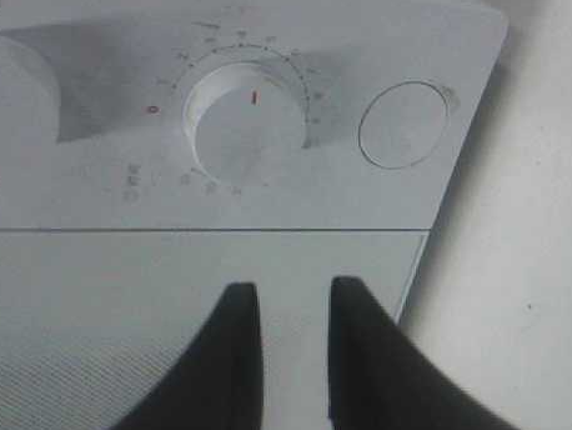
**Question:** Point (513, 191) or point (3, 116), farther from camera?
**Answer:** Point (513, 191).

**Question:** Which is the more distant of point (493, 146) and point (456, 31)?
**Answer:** Point (493, 146).

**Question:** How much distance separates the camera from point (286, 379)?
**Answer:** 11.4 in.

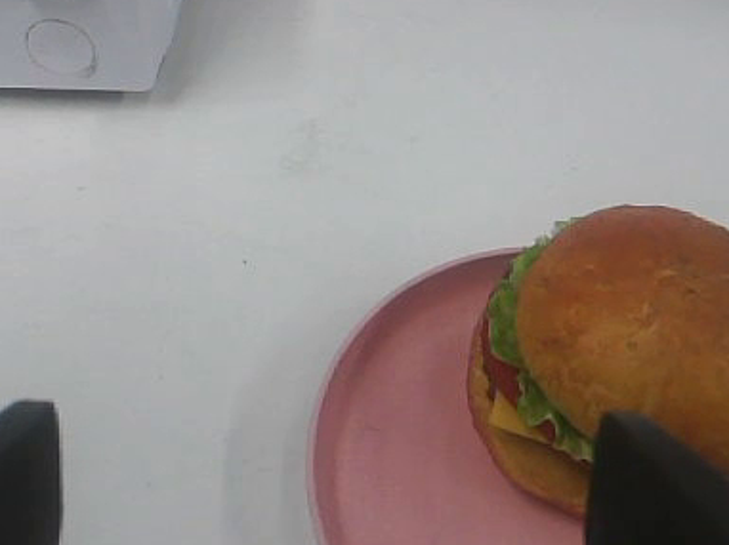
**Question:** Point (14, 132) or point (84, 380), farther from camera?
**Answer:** Point (14, 132).

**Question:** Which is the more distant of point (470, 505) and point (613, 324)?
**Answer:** Point (470, 505).

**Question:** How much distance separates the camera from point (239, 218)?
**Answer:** 18.9 in.

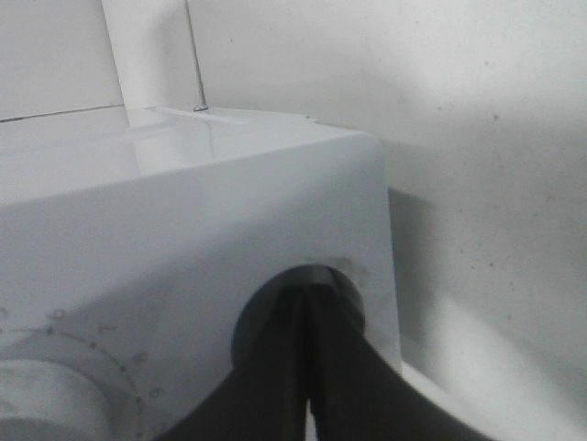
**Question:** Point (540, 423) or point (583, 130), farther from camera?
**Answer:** Point (540, 423).

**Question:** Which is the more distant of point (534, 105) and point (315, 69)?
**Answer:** Point (315, 69).

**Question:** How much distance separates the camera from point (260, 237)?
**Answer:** 4.0 in.

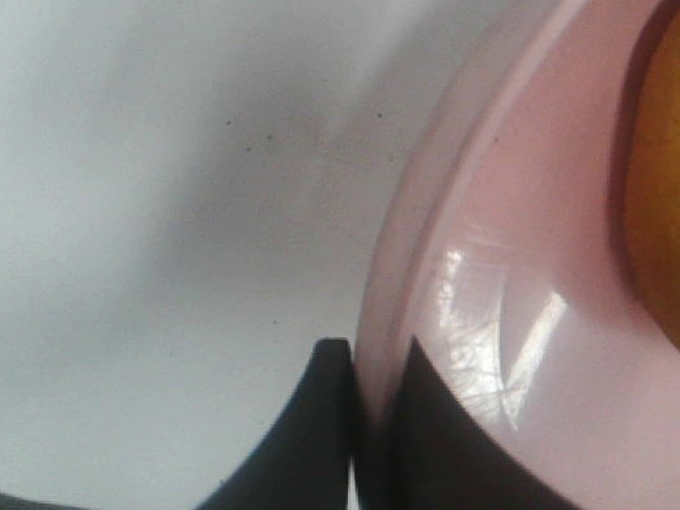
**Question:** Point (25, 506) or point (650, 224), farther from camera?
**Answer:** Point (25, 506).

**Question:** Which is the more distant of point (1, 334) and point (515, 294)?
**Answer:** Point (1, 334).

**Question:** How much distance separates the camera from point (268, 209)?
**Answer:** 7.0 in.

